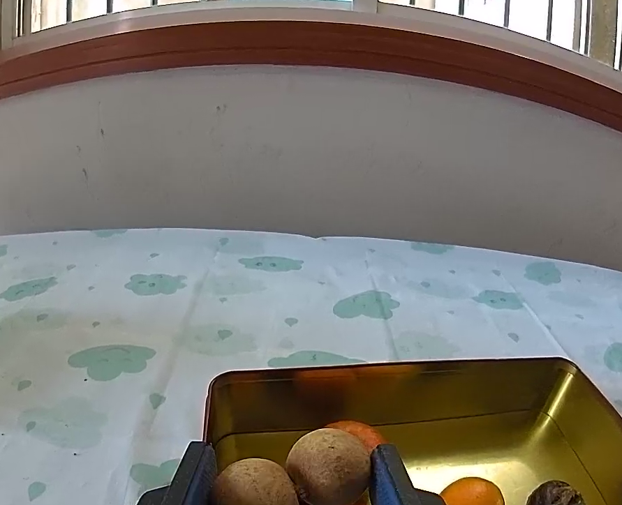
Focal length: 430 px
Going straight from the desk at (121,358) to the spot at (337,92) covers 46.6 centimeters.
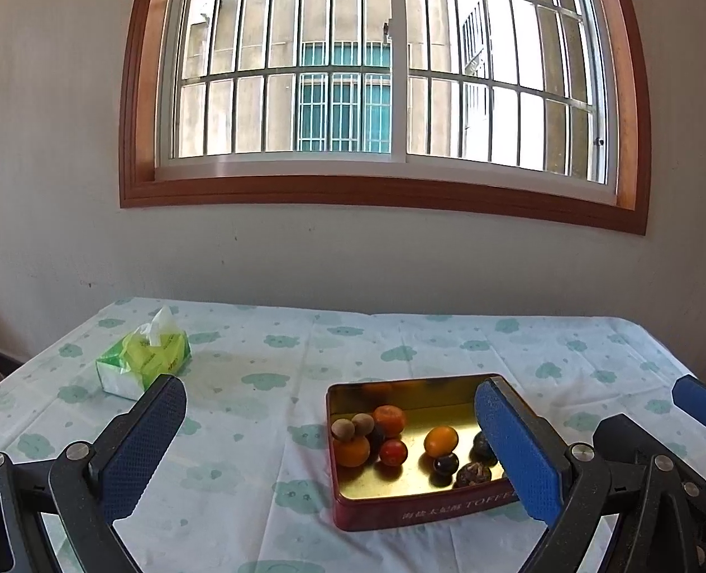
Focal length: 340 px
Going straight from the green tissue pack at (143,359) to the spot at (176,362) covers 6.0 centimeters.
